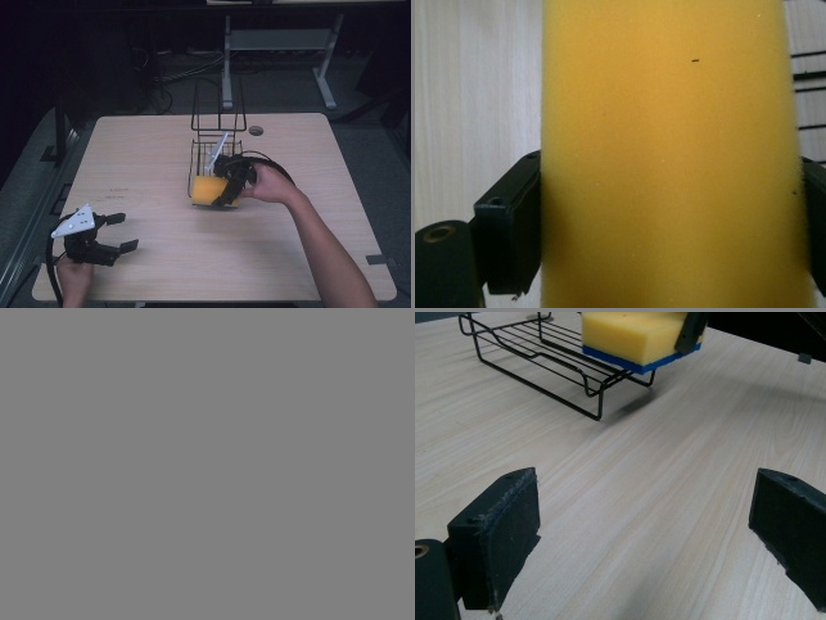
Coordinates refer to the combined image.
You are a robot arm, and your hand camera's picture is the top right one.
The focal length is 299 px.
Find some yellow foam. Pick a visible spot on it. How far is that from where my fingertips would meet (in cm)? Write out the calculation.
Where the fingertips would meet: pixel (657, 160), depth: about 11.2 cm
Yellow foam: pixel (670, 150), depth: about 6.6 cm
Forward = object depth - fingertip depth = 6.6 - 11.2 = -4.6 cm
Right of the fingertips: about -0.1 cm
Down from the fingertips: about -0.5 cm
Straight-line distance = sqrt(forward^2 + right^2 + down^2) = sqrt((-4.6)^2 + (-0.1)^2 + (-0.5)^2) = 4.6 cm
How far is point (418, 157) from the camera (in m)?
0.19
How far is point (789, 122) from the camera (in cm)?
7.0
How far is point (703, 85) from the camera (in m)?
0.07
